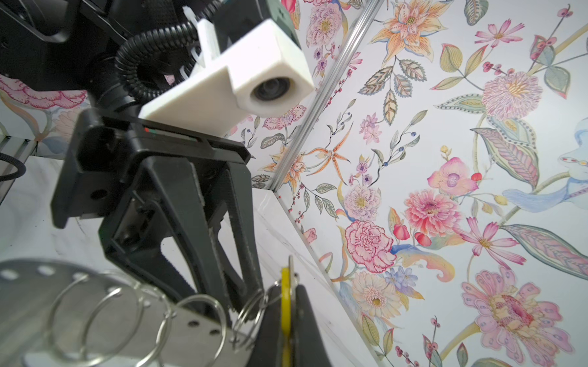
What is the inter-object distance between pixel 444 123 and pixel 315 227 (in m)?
0.496

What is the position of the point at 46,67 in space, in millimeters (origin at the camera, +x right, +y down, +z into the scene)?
(-163, -72, 135)

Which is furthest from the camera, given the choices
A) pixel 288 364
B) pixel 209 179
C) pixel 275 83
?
pixel 209 179

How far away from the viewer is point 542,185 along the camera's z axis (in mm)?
443

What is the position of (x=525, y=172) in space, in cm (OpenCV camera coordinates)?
(46.2, -2.1, 45.9)

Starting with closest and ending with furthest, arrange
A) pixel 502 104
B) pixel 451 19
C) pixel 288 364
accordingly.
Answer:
pixel 288 364 < pixel 502 104 < pixel 451 19

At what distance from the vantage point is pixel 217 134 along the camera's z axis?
0.472 feet

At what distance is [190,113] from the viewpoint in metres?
0.117

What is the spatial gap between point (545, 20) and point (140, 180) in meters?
0.750

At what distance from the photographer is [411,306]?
1.917 feet

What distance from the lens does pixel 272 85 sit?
0.099 metres

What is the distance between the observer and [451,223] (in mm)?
541

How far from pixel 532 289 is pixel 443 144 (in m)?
0.313

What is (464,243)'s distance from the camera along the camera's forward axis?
0.520m

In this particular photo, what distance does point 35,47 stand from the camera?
0.423 feet

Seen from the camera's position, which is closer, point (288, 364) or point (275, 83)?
point (288, 364)

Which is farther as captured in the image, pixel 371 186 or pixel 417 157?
pixel 371 186

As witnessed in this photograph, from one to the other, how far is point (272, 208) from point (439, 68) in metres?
0.656

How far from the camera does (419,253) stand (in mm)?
583

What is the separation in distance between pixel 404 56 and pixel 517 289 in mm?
593

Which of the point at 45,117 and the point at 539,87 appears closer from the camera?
the point at 539,87

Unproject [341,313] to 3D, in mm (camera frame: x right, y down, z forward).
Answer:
(128, 330, 629)

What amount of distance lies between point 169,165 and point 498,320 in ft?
2.131
